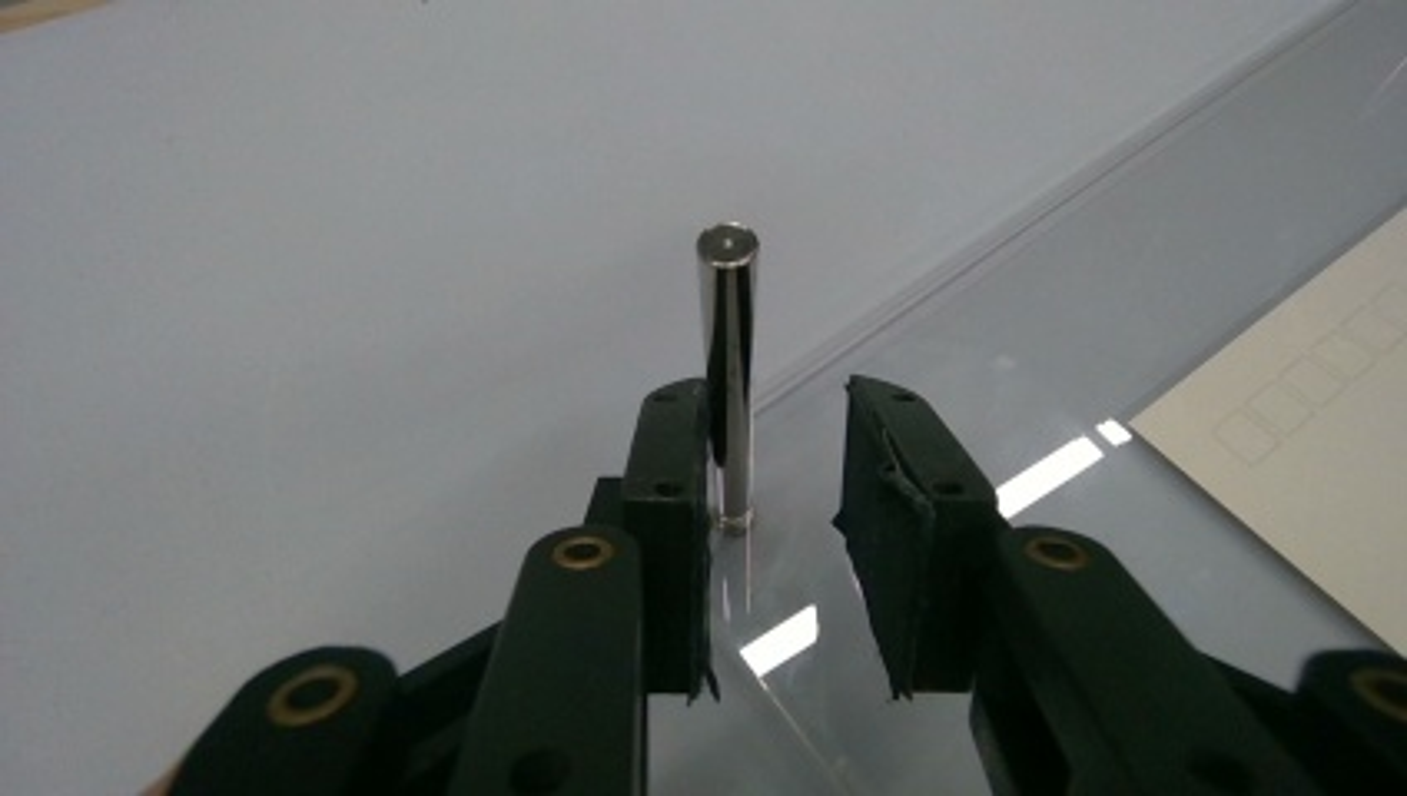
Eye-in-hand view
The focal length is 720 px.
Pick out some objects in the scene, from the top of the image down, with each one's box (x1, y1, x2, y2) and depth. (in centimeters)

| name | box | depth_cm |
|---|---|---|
| clear acrylic sheet | [650, 3, 1407, 796] | 14.8 |
| beige paper envelope | [1132, 212, 1407, 653] | 13.3 |

